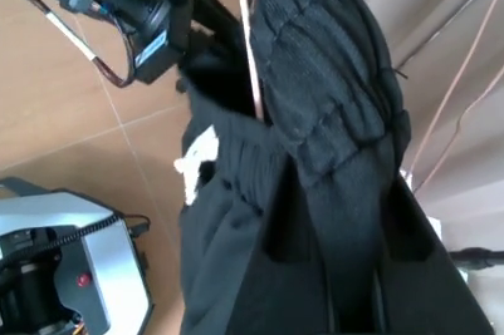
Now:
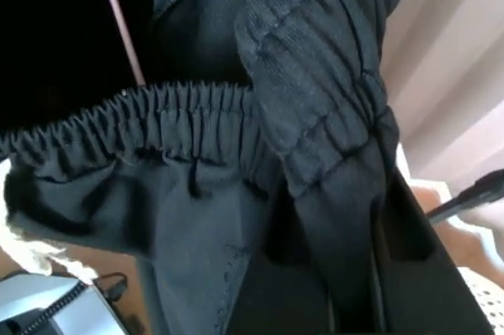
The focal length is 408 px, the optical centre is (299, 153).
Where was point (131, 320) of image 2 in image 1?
[142, 256]
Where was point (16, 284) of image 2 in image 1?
[61, 199]
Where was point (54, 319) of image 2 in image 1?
[85, 238]
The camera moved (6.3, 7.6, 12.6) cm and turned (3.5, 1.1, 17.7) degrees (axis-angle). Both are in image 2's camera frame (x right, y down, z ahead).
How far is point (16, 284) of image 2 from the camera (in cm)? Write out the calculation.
Same point in image 1: (61, 199)
Lens distortion: small
With the camera's turn undone = (61, 199) rotated by (-3.5, -1.1, -17.7) degrees = (77, 298)
Parallax in x = 77 − 16 = 61 px
Pixels from centre = 77 − 299 = -222 px
Depth = (focal length × move right − pixels from centre × move ahead) ÷ parallax = (408 × 6.3 − (-222) × 12.6) ÷ 61 = (2570.4 − (-2797.2)) ÷ 61 = 5367.6 ÷ 61 = 88.0 cm
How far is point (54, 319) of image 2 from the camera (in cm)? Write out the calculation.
Same point in image 1: (85, 238)
Lens distortion: small
With the camera's turn undone = (85, 238) rotated by (-3.5, -1.1, -17.7) degrees = (112, 330)
Parallax in x = 112 − 54 = 58 px
Pixels from centre = 112 − 299 = -187 px
Depth = (focal length × move right − pixels from centre × move ahead) ÷ parallax = (408 × 6.3 − (-187) × 12.6) ÷ 58 = (2570.4 − (-2356.2)) ÷ 58 = 4926.6 ÷ 58 = 84.9 cm
